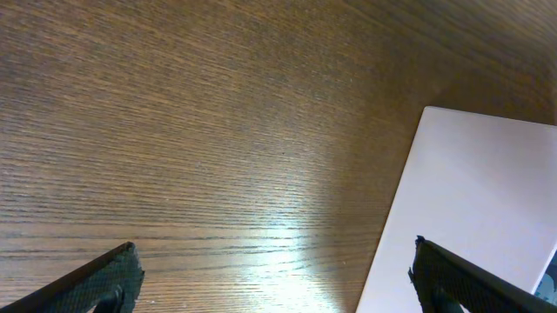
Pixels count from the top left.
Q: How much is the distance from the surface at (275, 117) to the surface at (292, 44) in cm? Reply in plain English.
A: I get 4.0 centimetres.
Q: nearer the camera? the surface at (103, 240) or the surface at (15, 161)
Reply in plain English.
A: The surface at (15, 161).
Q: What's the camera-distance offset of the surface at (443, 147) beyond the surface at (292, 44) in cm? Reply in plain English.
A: It's 3.1 centimetres farther away.
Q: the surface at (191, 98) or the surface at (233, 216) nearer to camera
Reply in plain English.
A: the surface at (191, 98)
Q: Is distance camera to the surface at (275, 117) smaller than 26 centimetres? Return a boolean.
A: True
